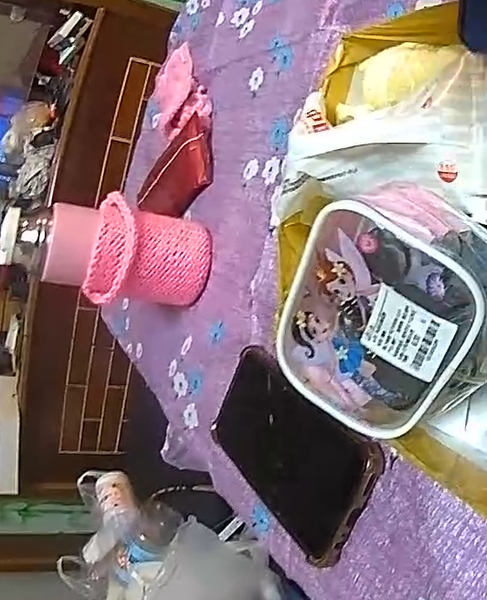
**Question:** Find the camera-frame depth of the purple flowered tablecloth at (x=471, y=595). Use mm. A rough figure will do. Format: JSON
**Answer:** {"result_mm": 199}

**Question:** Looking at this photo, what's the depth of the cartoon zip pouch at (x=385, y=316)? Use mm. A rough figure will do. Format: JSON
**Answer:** {"result_mm": 187}

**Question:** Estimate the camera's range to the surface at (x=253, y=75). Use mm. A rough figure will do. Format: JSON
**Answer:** {"result_mm": 492}

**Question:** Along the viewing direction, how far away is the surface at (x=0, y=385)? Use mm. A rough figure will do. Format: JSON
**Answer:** {"result_mm": 1371}

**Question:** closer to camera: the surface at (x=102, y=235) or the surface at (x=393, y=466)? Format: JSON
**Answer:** {"result": "surface at (x=393, y=466)"}

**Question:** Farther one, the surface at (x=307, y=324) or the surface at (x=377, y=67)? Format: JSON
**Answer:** {"result": "surface at (x=377, y=67)"}

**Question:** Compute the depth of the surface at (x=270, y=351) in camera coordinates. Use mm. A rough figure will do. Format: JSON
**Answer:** {"result_mm": 382}

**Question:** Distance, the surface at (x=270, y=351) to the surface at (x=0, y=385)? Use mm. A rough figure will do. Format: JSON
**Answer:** {"result_mm": 1204}

